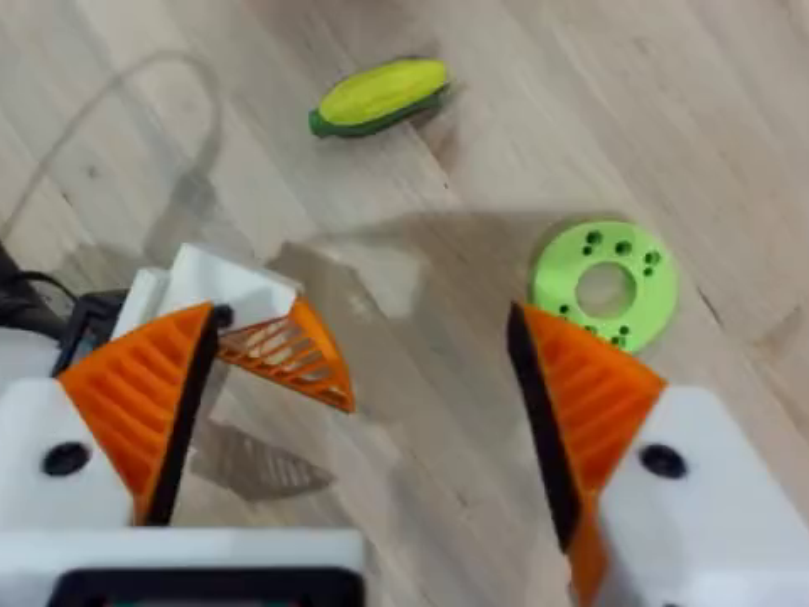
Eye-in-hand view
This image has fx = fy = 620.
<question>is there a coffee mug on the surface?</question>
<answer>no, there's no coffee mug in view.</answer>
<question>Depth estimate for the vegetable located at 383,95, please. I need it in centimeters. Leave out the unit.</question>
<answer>39.0</answer>
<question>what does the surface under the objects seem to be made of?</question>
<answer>it looks like wood, or something with a wood-grain finish.</answer>
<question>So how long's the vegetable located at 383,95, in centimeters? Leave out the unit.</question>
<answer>9.5</answer>
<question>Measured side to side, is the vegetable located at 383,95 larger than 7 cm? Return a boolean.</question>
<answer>false</answer>
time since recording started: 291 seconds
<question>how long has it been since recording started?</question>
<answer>it's been 291 seconds since recording started.</answer>
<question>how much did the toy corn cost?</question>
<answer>can't tell from a photo</answer>
